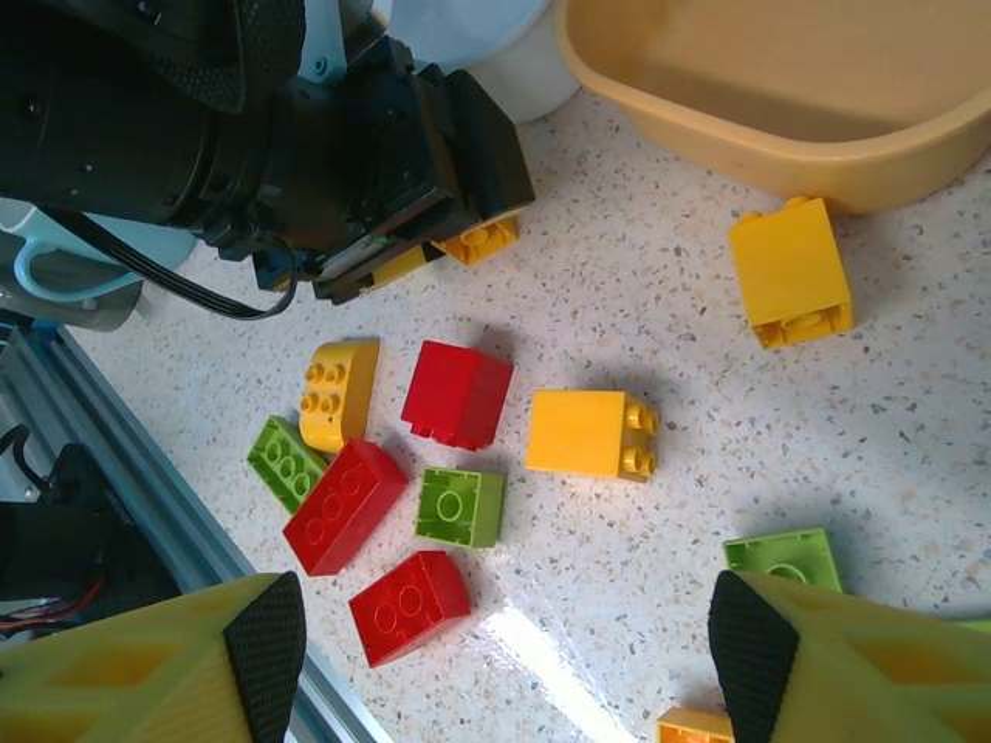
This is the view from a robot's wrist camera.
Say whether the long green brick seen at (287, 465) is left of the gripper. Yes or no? Yes
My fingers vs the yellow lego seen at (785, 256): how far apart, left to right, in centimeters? It's 9.4 centimeters to the right.
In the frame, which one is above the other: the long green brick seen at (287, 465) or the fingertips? In the frame, the long green brick seen at (287, 465) is above the fingertips.
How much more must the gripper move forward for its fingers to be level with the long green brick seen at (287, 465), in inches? That'd be 8.4 inches.
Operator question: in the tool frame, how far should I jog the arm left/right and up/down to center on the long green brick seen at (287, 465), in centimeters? You'd move 12.0 centimeters to the left and 12.1 centimeters down.
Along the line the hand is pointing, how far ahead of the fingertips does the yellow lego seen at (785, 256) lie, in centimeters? About 13.1 centimeters, forward only.
